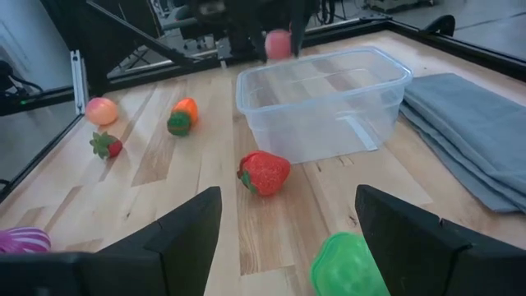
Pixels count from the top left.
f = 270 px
What width must the gripper clear to close on the red toy strawberry at column 264, row 171 (meters)? -> ~0.046m
Quick one: depth of the red toy strawberry at column 264, row 171 (meters)? -> ~0.254m
How far apart, point to point, are the red toy strawberry at column 264, row 171 and the ball at column 101, row 108 (meters)? -> ~0.385m
